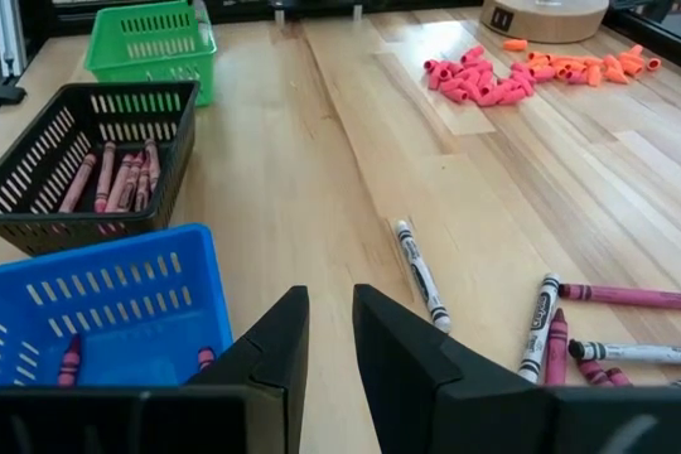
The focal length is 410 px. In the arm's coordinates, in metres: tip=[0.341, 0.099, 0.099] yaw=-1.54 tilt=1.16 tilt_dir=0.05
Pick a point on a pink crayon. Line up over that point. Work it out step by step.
Pink crayon: pixel (647, 298)
Spot straight below the gripper: (328, 444)
Gap right in the image: about 0.187 m
Gap up in the image: about 0.074 m
Image right, in the arm's axes = (cos(yaw), sin(yaw)) = (cos(-1.54), sin(-1.54)) = (0.031, -1.000)
Image up, in the arm's axes = (-sin(yaw), cos(yaw)) = (1.000, 0.031)
Move = gap right * image right + gap up * image up = 0.187 * (0.031, -1.000) + 0.074 * (1.000, 0.031) = (0.080, -0.185) m
New position = tip + move = (0.341, 0.099) + (0.080, -0.185) = (0.421, -0.086) m
Length of the move = sqrt(0.080^2 + (-0.185)^2) = 0.202 m
Lined up to begin with (within 0.02 m)? 0.202 >= 0.02, so no
